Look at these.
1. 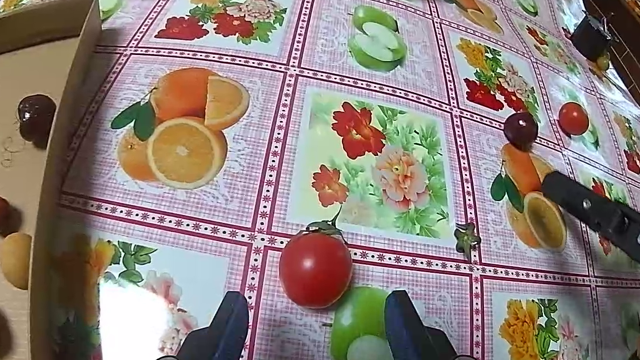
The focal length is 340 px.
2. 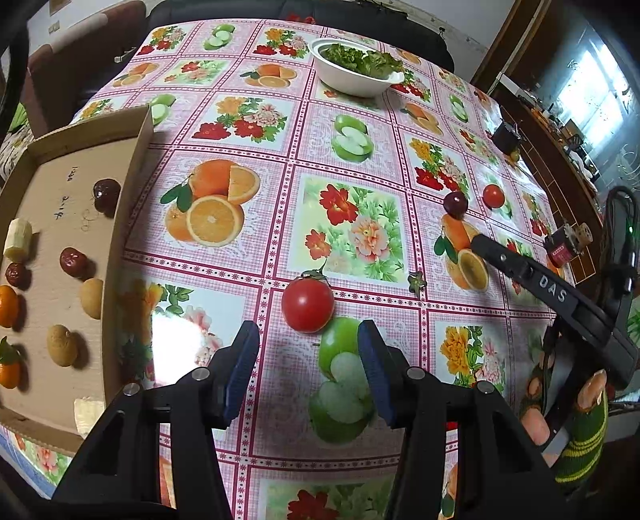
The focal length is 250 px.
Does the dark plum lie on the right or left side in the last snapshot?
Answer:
left
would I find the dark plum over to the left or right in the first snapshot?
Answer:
left
